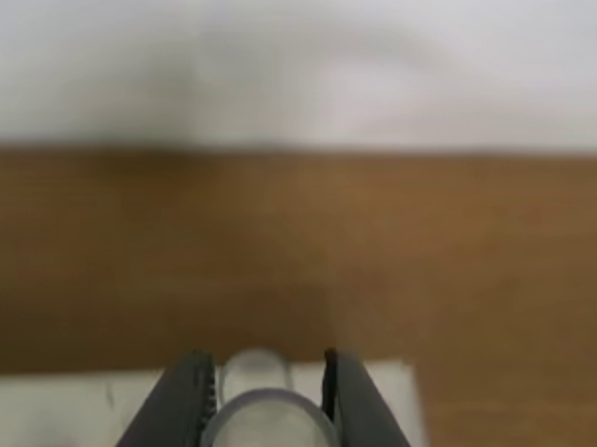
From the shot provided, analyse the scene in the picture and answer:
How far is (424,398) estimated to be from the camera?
0.287 m

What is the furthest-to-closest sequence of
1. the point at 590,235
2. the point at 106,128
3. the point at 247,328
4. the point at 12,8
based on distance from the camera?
the point at 590,235, the point at 106,128, the point at 247,328, the point at 12,8

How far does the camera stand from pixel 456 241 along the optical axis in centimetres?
33.0

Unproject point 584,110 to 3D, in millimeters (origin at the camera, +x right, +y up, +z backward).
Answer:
(148, 59, -342)

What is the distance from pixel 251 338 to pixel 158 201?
8.2 centimetres

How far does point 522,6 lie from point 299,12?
96 mm

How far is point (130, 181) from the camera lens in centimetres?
31.7

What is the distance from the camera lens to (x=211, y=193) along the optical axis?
32.1cm

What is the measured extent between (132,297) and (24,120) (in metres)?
0.102

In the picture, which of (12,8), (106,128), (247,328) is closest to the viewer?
(12,8)

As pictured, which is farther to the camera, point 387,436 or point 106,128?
point 106,128

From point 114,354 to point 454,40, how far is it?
20.3 cm

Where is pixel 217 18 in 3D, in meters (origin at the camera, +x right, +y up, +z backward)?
(-0.034, 0.086, -0.269)

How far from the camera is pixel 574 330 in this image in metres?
0.316

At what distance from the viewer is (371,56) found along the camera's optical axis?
0.297m

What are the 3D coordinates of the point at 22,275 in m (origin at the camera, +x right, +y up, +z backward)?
(-0.122, -0.023, -0.285)

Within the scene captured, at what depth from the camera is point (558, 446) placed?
28.7 centimetres

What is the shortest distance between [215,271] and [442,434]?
0.121m

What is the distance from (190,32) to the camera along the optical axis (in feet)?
0.896

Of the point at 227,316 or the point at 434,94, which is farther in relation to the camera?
the point at 434,94

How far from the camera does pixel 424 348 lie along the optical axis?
299 millimetres

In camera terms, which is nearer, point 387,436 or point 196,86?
point 387,436

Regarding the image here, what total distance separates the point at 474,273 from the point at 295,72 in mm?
130
